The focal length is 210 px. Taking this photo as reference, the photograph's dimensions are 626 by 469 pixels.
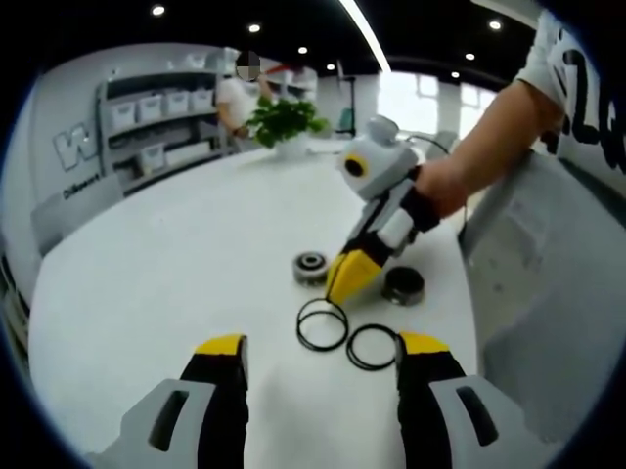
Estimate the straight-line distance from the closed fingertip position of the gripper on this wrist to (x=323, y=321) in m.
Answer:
0.062

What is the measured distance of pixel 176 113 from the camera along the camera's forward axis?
1.463m

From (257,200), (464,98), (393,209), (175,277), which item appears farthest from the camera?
(464,98)

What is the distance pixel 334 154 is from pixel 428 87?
14.548ft

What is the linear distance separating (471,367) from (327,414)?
0.411 feet

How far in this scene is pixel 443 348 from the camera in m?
0.078

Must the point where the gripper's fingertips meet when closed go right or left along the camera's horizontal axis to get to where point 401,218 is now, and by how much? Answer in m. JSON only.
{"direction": "right", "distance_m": 0.067}

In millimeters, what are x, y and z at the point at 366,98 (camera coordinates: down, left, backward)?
(-3174, -1063, -3807)

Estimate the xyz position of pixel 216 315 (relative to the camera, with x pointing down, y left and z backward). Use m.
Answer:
(0.075, 0.101, -0.178)

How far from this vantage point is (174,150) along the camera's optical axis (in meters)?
1.783

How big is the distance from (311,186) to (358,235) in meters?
0.338

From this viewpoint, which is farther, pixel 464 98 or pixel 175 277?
pixel 464 98

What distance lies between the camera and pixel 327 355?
0.482 feet

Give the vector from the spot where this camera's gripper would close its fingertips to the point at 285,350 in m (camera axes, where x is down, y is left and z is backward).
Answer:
(0.032, 0.031, -0.035)

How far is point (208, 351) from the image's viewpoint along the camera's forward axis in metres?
0.080

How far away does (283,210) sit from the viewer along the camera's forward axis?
38.9cm

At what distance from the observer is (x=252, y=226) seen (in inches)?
13.25

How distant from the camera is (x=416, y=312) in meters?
0.178

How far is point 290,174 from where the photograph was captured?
2.099 feet

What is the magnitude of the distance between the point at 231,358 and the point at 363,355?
0.108 meters

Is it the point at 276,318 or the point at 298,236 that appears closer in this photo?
the point at 276,318

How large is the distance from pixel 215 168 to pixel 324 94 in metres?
4.199

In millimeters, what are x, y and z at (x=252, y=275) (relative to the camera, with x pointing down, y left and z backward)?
(41, 77, -231)

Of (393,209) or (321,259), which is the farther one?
(321,259)

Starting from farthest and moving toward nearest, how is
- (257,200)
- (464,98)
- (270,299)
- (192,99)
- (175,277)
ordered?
(464,98) → (192,99) → (257,200) → (175,277) → (270,299)

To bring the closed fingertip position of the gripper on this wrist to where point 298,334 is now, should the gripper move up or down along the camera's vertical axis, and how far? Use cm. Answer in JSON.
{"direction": "down", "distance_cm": 2.2}

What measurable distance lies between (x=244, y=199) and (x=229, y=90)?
1.488m
